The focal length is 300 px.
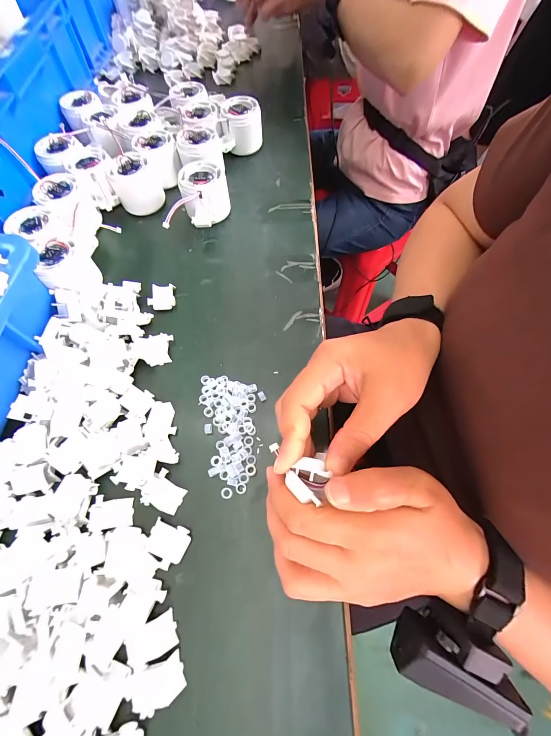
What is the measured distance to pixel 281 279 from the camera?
350mm

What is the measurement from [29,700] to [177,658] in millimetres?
91

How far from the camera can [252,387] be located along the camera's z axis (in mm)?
286

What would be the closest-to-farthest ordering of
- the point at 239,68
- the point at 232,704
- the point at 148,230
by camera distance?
the point at 232,704 → the point at 148,230 → the point at 239,68

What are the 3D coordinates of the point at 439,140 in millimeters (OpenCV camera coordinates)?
(327, -453, 588)

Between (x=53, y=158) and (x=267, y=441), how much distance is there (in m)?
0.451

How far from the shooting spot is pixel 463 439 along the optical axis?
8.26 inches

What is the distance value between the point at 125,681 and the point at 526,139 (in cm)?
46.3

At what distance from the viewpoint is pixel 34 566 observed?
8.73 inches

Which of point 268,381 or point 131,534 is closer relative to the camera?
point 131,534

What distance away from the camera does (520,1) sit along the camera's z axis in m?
0.436

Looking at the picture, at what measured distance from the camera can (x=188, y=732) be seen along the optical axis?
0.192 metres

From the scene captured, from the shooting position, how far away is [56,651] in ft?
0.643

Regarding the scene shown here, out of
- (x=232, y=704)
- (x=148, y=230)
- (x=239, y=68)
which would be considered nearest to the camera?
(x=232, y=704)

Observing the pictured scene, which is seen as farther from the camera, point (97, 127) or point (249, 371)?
point (97, 127)

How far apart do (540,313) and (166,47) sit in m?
0.791

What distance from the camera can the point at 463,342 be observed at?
0.200m

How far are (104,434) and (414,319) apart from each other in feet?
0.921

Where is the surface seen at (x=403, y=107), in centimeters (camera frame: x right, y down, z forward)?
(22.8, -46.2, 52.5)

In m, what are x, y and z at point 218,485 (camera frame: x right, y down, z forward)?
(-0.049, 0.101, 0.253)

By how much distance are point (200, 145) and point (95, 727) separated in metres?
0.554

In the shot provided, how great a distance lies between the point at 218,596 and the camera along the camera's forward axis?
0.732ft
